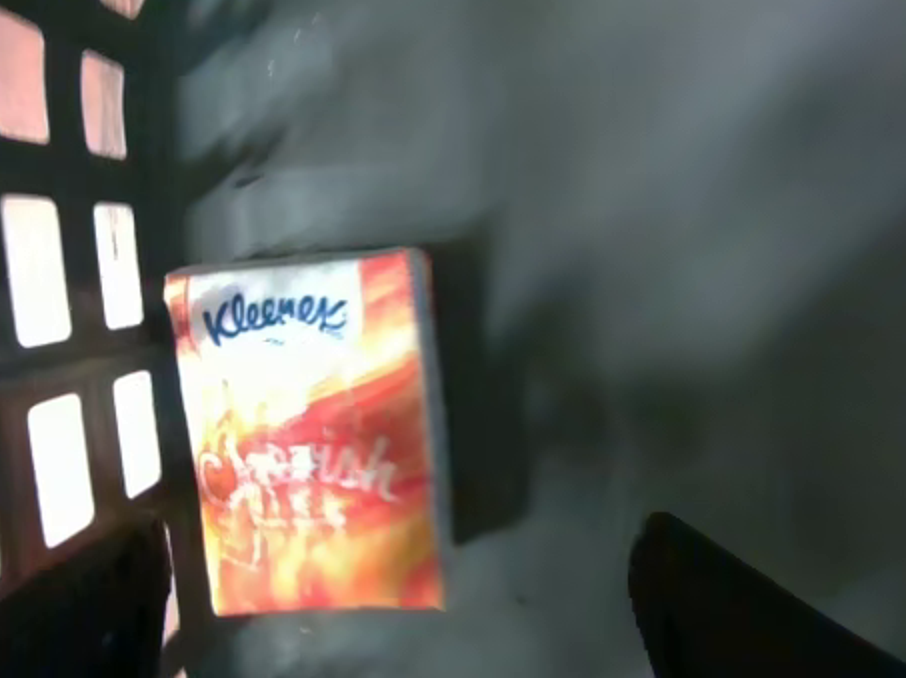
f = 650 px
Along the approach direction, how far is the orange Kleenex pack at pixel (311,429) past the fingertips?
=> About 3.3cm
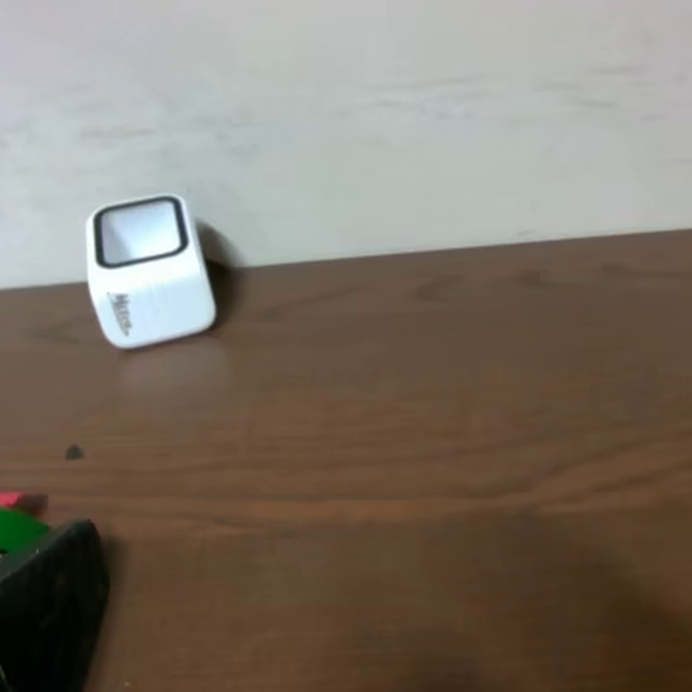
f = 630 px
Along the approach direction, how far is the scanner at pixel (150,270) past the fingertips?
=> About 37.9cm
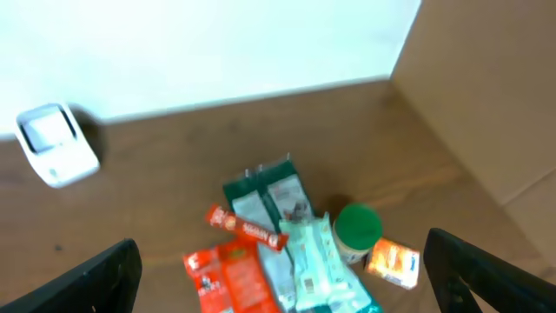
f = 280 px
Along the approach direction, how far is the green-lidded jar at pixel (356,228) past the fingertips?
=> About 26.2cm
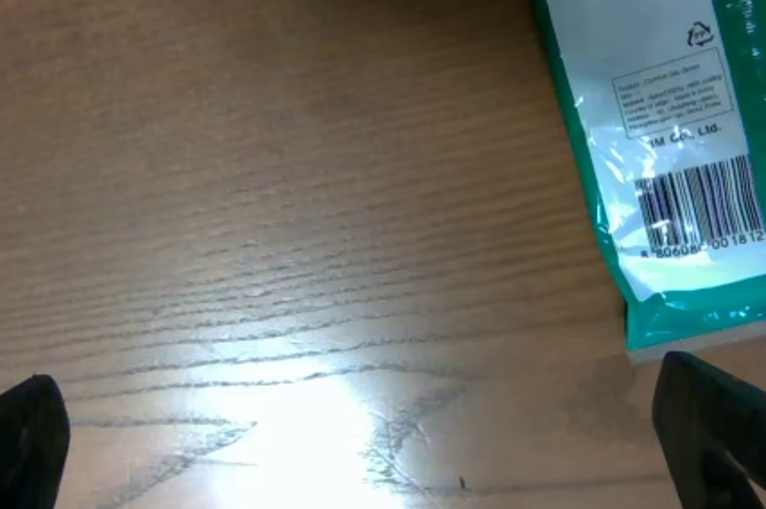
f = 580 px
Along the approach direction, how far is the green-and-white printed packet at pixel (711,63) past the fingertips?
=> About 12.2cm
